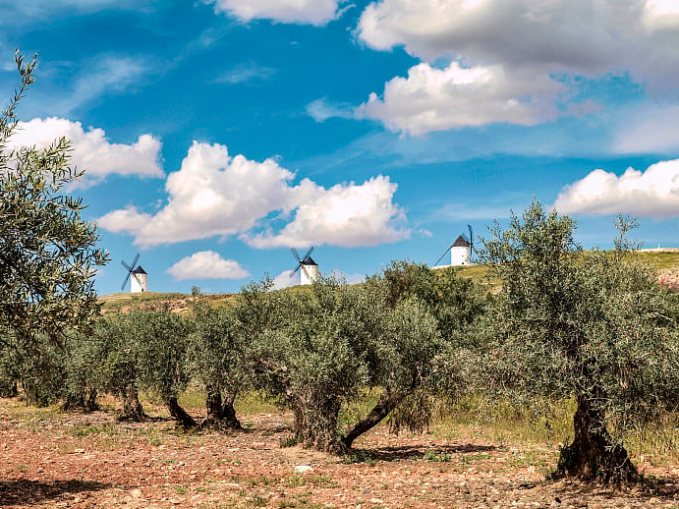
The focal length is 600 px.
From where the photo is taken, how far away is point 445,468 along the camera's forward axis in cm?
2578

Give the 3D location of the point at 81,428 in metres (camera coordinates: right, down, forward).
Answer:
(-16.41, 11.08, 37.99)

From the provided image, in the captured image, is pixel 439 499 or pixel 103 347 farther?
pixel 103 347

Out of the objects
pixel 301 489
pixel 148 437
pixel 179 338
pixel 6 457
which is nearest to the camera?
pixel 301 489

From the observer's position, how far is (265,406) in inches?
2077

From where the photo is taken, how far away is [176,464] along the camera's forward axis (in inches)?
1023

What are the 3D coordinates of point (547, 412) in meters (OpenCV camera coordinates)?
(6.31, 4.79, 18.49)

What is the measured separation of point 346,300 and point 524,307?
11392 millimetres

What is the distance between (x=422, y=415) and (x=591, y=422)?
9.91 metres

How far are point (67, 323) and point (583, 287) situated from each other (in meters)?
15.2

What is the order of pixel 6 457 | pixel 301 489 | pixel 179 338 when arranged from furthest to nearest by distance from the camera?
pixel 179 338, pixel 6 457, pixel 301 489

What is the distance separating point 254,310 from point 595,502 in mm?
25498

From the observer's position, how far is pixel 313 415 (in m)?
28.2

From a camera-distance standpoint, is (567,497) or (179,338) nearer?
(567,497)

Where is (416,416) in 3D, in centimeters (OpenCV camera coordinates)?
(354, 749, 2808)

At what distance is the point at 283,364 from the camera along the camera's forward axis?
1197 inches

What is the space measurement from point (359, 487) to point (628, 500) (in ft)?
28.3

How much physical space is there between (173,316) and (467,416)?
21659mm

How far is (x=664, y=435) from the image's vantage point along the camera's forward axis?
18232mm

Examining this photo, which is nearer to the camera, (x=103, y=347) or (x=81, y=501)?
(x=81, y=501)

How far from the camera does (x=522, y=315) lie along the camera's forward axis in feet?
62.4

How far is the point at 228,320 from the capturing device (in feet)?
123

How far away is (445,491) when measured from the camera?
2097cm
